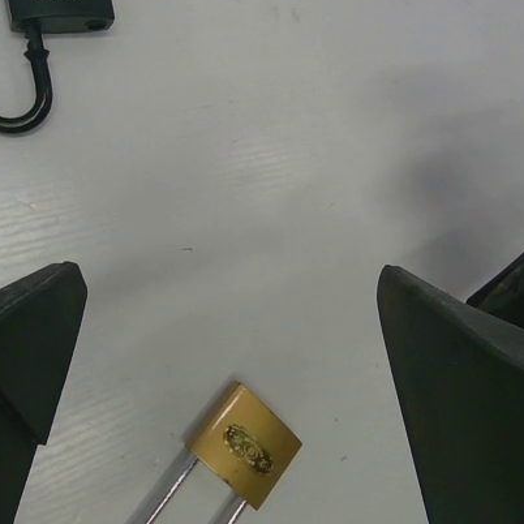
What's the distance from my viewpoint to the brass padlock?
Answer:
0.279 m
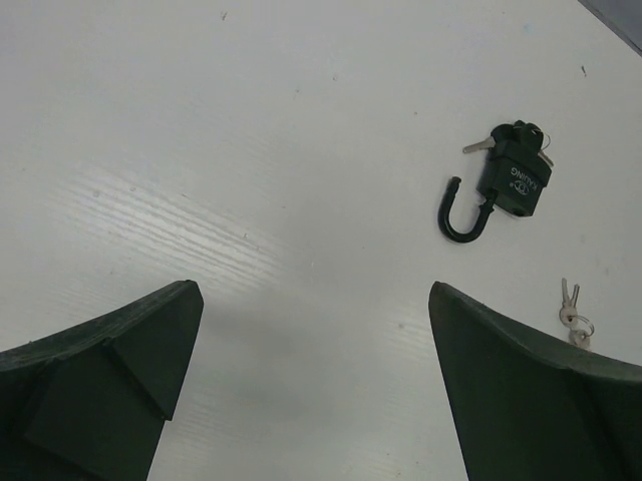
What's the distance from my viewpoint to the black KAIJING padlock?
Answer:
0.334 m
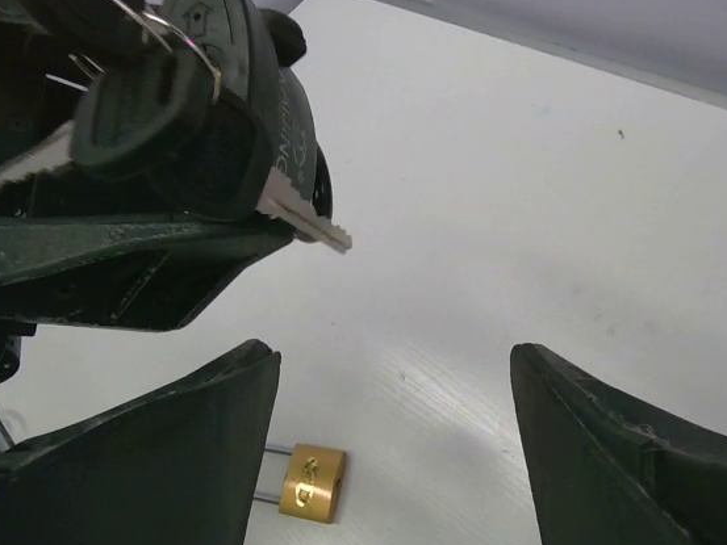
What's the distance from my viewpoint to the key at pixel (146,107)?
Answer:
0.093 m
